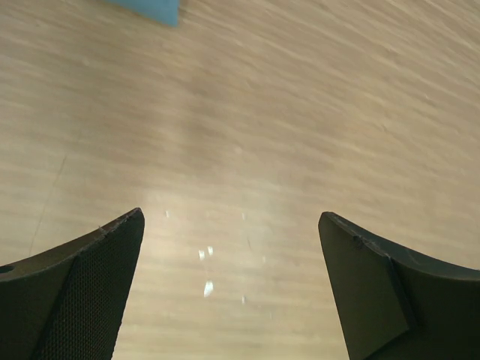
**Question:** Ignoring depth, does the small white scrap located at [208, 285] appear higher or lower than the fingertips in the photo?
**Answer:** In the photo, the small white scrap located at [208, 285] appears lower than the fingertips.

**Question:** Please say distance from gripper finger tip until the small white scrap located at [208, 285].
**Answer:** Something like 19.9 centimetres.

